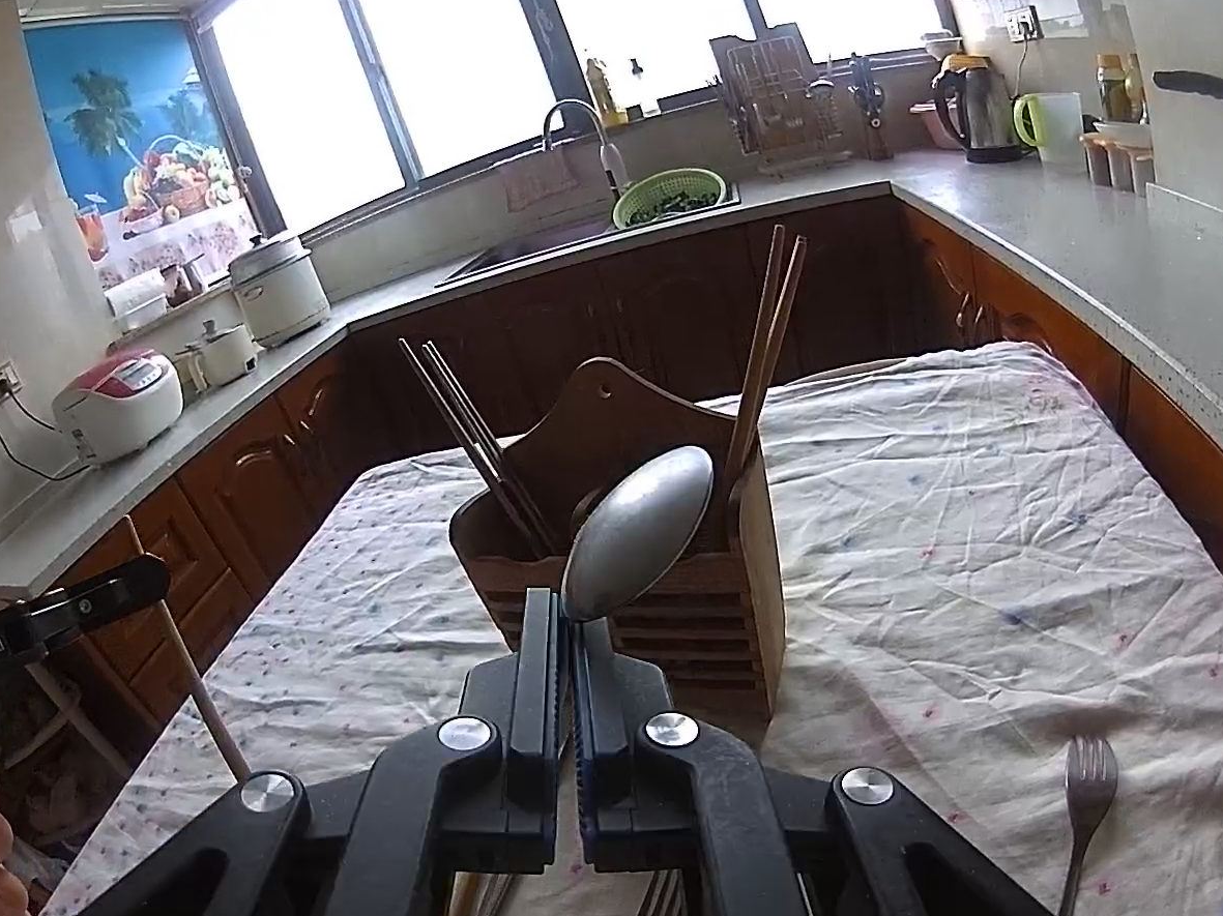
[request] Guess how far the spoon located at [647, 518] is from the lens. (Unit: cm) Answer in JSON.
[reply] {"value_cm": 10.5}
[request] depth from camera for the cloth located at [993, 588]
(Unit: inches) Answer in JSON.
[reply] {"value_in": 11.9}
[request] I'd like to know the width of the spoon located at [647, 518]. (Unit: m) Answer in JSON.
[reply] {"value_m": 0.017}
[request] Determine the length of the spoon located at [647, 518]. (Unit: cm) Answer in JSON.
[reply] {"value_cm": 3.7}
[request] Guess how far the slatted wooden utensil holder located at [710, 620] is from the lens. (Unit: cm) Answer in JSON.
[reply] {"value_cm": 27.6}
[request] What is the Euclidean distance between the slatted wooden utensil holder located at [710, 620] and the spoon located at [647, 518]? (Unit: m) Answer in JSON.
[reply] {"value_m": 0.192}
